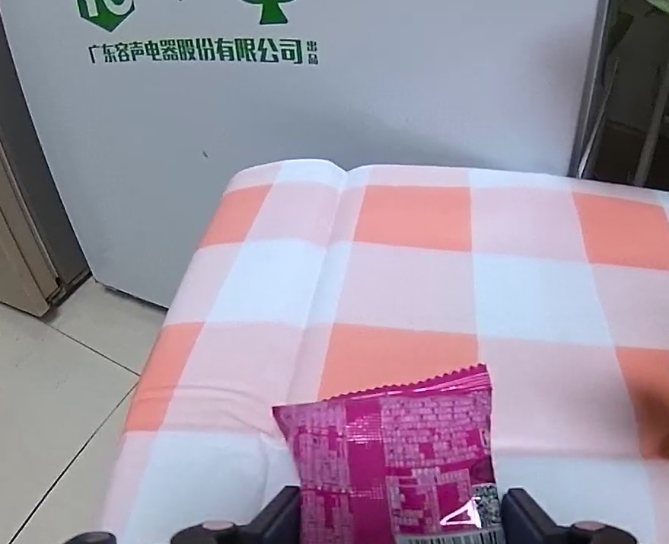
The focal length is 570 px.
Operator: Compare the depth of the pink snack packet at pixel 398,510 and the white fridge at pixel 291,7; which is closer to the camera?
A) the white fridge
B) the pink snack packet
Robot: B) the pink snack packet
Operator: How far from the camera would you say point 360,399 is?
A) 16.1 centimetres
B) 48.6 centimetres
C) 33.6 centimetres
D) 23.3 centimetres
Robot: A) 16.1 centimetres
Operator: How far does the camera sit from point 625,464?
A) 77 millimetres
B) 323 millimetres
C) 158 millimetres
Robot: C) 158 millimetres
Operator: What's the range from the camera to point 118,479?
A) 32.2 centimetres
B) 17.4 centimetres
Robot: B) 17.4 centimetres
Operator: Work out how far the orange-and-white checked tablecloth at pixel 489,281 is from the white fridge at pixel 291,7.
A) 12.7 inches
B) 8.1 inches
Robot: B) 8.1 inches
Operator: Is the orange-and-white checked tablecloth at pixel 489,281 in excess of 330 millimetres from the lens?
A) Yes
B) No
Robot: B) No
